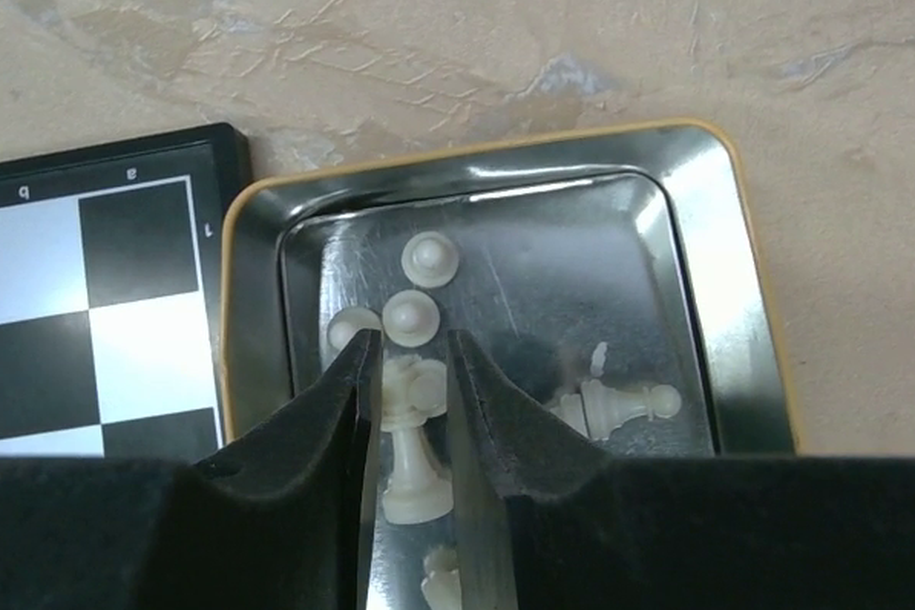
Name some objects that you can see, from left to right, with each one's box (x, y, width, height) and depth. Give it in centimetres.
white chess piece: [382, 356, 72, 168], 17.3 cm
white chess piece: [383, 290, 57, 58], 18.7 cm
white chess piece: [400, 231, 60, 57], 18.8 cm
white chess piece: [408, 359, 40, 59], 18.1 cm
white chess piece: [549, 379, 133, 61], 18.1 cm

